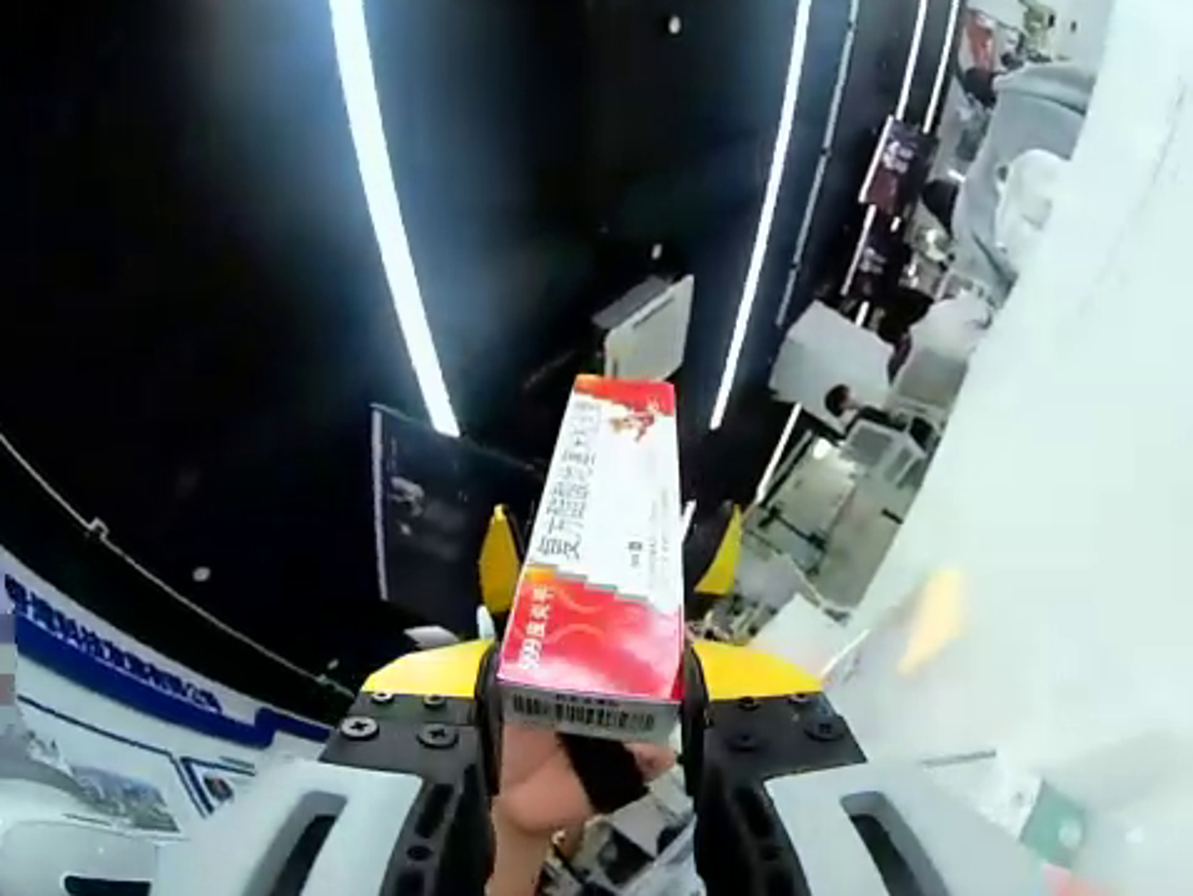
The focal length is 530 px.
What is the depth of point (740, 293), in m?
4.364
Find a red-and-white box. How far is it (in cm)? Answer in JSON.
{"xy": [592, 652], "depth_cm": 10.6}
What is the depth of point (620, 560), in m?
0.130
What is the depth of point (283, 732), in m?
2.200
